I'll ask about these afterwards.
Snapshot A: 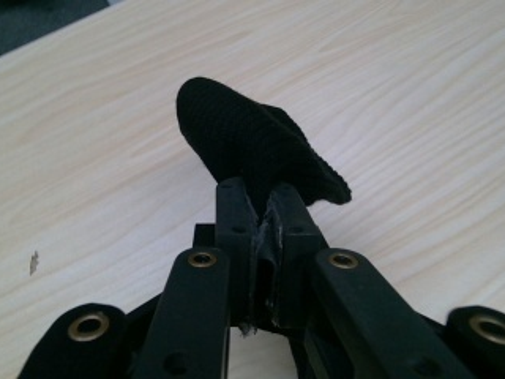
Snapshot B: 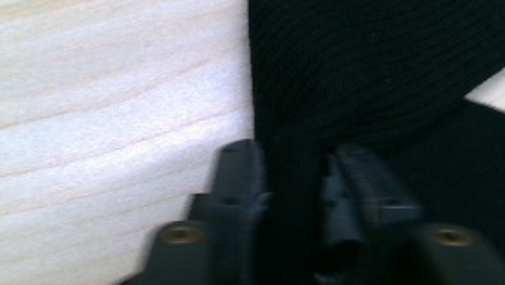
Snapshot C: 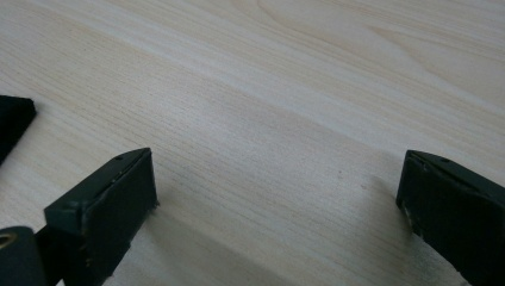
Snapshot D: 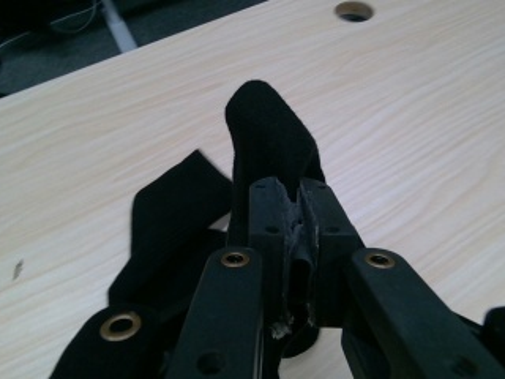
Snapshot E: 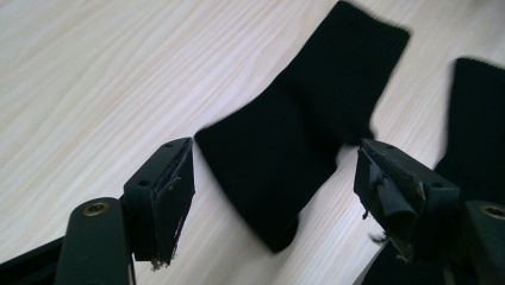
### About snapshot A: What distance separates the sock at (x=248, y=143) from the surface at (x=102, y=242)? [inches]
~5.9 in

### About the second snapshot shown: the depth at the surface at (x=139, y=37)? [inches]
~4.9 in

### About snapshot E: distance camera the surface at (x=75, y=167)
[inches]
~7.0 in

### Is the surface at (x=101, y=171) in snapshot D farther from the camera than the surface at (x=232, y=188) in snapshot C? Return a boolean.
true

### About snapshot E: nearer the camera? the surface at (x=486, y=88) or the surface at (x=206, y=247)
the surface at (x=206, y=247)

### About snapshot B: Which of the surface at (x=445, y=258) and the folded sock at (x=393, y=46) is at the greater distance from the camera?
the folded sock at (x=393, y=46)

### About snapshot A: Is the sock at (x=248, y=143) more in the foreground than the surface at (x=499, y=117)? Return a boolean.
true

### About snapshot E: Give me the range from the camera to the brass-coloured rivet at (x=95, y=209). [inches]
~2.7 in

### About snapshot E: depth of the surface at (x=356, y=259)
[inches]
~6.2 in

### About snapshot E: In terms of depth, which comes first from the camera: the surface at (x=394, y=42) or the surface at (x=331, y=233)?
the surface at (x=331, y=233)

